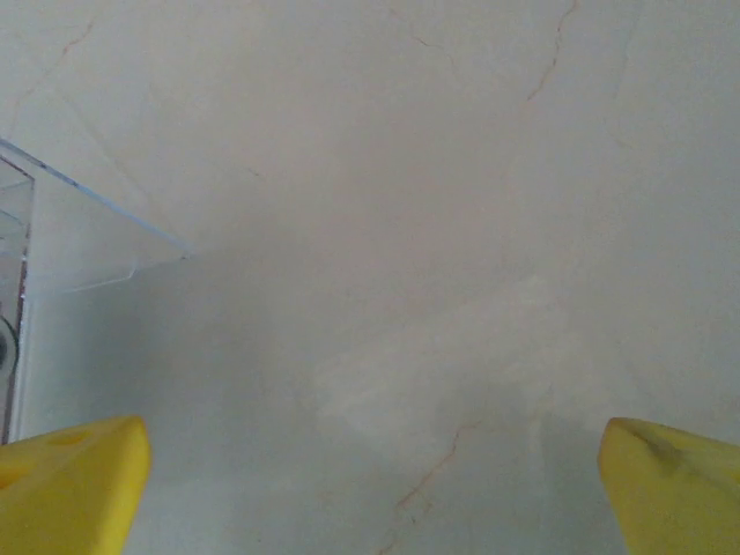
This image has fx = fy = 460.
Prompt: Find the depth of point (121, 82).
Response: 220 mm.

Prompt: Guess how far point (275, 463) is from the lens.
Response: 152 mm.

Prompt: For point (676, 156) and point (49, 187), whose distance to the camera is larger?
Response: Point (49, 187).

